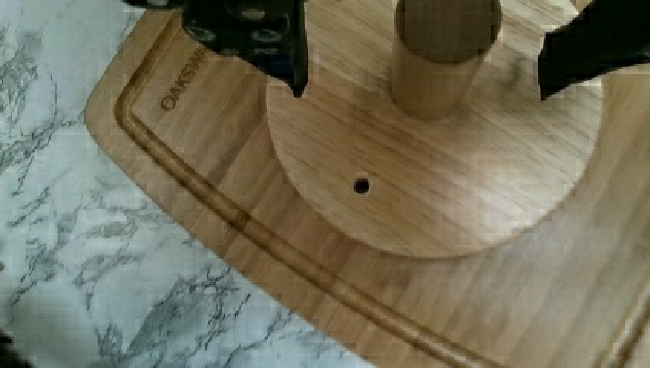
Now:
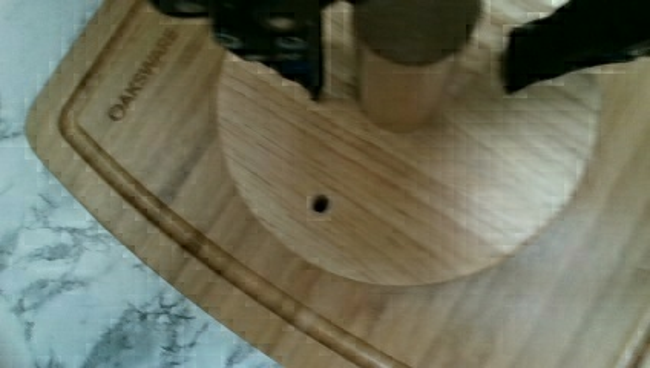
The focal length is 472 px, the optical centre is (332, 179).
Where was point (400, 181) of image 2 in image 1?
[429, 166]
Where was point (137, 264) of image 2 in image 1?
[186, 241]
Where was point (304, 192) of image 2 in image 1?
[346, 175]
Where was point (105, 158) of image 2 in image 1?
[157, 145]
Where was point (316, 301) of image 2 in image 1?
[349, 273]
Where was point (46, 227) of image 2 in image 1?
[102, 207]
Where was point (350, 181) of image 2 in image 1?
[384, 166]
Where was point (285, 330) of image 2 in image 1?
[323, 299]
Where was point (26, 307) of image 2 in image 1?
[86, 280]
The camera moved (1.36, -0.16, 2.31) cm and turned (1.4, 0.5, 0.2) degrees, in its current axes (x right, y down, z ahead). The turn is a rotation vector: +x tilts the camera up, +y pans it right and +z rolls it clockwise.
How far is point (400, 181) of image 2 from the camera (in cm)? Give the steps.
Match in image 1: (429, 166)
Lens distortion: small
With the camera's turn undone = (429, 166) rotated by (-1.4, -0.5, -0.2) degrees = (425, 177)
Parallax in x = 425 − 400 = 25 px
Pixels from centre = 425 − 332 = 93 px
Depth = (focal length × move right − pixels from centre × move ahead) ÷ parallax = (472 × 1.36 − 93 × 2.31) ÷ 25 = (641.92 − 214.83) ÷ 25 = 427.09 ÷ 25 = 17.1 cm
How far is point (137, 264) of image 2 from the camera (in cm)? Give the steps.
Match in image 1: (186, 241)
Lens distortion: small
With the camera's turn undone = (186, 241) rotated by (-1.4, -0.5, -0.2) degrees = (181, 253)
Parallax in x = 181 − 137 = 44 px
Pixels from centre = 181 − 332 = -151 px
Depth = (focal length × move right − pixels from centre × move ahead) ÷ parallax = (472 × 1.36 − (-151) × 2.31) ÷ 44 = (641.92 − (-348.81)) ÷ 44 = 990.73 ÷ 44 = 22.5 cm
